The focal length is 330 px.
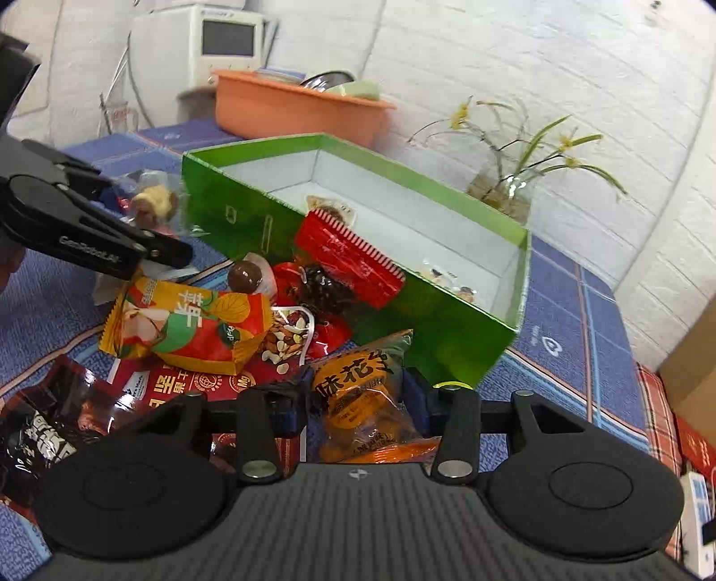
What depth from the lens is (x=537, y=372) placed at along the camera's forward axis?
0.825 feet

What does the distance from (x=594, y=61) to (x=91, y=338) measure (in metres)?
0.748

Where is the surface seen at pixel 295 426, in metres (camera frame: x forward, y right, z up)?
(0.091, -0.019, -0.040)

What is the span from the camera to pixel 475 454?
2.38 inches

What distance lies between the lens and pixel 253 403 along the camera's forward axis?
83 mm

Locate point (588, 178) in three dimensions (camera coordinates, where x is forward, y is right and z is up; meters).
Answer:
(0.469, 0.409, 0.199)

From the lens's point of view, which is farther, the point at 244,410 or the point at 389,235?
the point at 389,235

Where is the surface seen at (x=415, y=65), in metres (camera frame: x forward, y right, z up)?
(0.546, 0.112, 0.444)

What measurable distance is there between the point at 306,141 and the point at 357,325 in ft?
0.873

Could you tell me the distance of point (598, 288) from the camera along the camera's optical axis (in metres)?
0.467

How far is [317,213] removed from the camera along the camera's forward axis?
18.4cm

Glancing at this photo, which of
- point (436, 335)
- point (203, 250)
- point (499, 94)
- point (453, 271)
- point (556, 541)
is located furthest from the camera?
point (499, 94)

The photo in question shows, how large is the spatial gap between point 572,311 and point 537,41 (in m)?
0.476

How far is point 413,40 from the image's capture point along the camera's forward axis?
522 mm

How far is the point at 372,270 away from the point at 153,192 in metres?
0.158

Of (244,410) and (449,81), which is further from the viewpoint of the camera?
(449,81)

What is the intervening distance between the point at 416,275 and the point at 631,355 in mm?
371

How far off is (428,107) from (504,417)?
2.094ft

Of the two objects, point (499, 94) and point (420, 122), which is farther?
point (420, 122)

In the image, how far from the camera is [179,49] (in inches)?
20.78

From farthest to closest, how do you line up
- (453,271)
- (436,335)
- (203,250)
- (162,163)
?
1. (162,163)
2. (453,271)
3. (203,250)
4. (436,335)

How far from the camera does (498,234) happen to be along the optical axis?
33.8 cm

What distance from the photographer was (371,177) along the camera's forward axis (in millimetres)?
382
